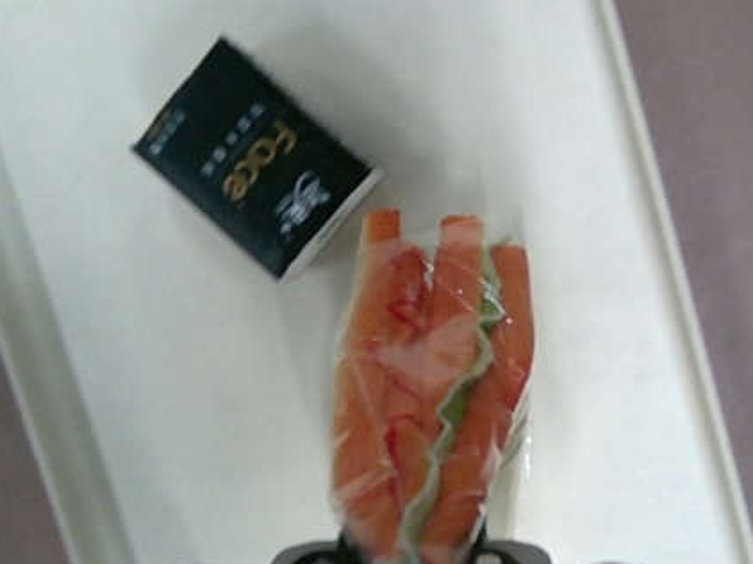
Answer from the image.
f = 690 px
Say the depth of the small black carton at 256,179. Give it in millimeters. Answer in a sentence.
Answer: The distance between the lens and the small black carton at 256,179 is 242 millimetres.
Could you estimate how far the tray at 54,74 is from the camera, in millimeters? Answer in a sentence.
Answer: The distance between the lens and the tray at 54,74 is 274 millimetres.
